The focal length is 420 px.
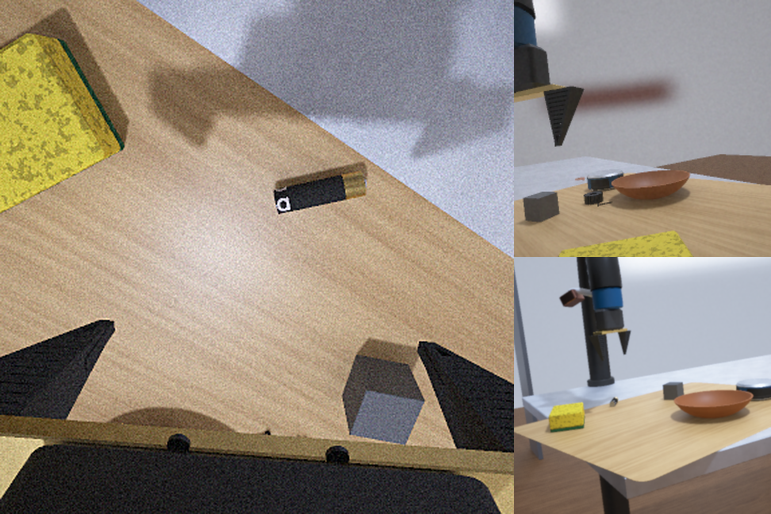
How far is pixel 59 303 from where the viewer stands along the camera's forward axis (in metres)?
0.281

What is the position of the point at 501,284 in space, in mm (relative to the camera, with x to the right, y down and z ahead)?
(152, 17, 261)

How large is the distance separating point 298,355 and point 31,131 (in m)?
0.206

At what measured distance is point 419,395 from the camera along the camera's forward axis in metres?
0.257

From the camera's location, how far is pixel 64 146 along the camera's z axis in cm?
20.8

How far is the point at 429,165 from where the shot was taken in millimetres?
235

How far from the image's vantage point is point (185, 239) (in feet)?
0.851

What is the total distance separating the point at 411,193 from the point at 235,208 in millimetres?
103

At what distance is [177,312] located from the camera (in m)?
0.280

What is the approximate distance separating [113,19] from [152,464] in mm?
216

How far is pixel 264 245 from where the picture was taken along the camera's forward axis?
10.17 inches

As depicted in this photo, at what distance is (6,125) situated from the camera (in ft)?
0.674

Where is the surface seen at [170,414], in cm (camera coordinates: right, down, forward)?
(-6.5, 11.8, 31.4)

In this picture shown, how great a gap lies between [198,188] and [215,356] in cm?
11.9

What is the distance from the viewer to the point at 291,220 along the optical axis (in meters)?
0.251

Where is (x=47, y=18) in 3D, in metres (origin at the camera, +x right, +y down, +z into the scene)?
(-0.108, -0.123, 0.216)
